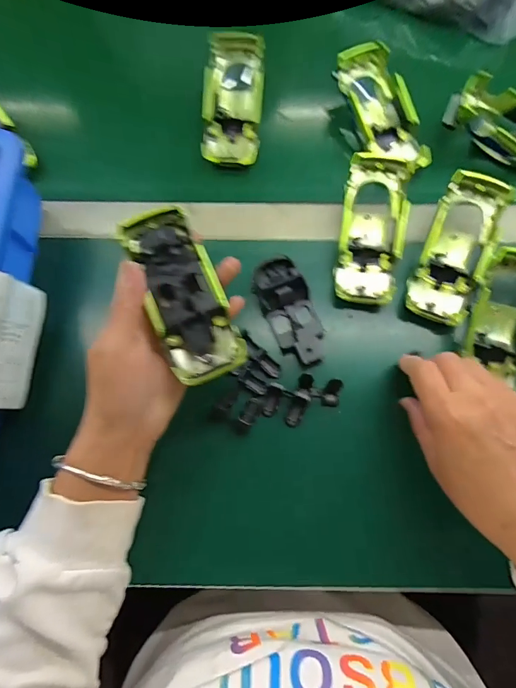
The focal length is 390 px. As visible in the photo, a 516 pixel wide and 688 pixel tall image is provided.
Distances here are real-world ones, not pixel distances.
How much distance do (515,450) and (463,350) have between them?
121 mm

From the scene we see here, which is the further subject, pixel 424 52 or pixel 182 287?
pixel 424 52

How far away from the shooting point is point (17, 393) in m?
0.316

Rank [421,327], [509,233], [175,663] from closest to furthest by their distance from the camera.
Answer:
[175,663], [421,327], [509,233]

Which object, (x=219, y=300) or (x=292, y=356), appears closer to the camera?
(x=219, y=300)

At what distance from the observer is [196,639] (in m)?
0.313

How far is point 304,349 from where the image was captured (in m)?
0.341

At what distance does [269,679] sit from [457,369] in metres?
0.241

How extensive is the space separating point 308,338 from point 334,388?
0.166ft

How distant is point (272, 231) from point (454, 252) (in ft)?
0.576

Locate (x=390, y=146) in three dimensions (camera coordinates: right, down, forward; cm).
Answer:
(14.2, -21.1, 42.0)

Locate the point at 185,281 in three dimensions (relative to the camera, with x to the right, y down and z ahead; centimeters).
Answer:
(-5.3, -4.6, 28.7)

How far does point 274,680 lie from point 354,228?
0.365 meters

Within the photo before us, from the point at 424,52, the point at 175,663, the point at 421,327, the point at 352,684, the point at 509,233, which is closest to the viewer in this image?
the point at 352,684

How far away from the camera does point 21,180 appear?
1.108 ft

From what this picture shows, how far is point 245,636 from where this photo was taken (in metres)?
0.297

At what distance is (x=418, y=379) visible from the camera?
28.6cm

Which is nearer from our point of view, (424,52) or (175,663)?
(175,663)

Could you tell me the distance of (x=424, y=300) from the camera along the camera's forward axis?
36.6 centimetres

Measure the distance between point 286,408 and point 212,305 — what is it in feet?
0.373

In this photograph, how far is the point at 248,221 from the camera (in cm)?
39.9

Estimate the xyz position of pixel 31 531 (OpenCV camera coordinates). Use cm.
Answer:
(-14.9, 12.3, 25.9)

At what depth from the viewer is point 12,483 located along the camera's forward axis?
0.325m
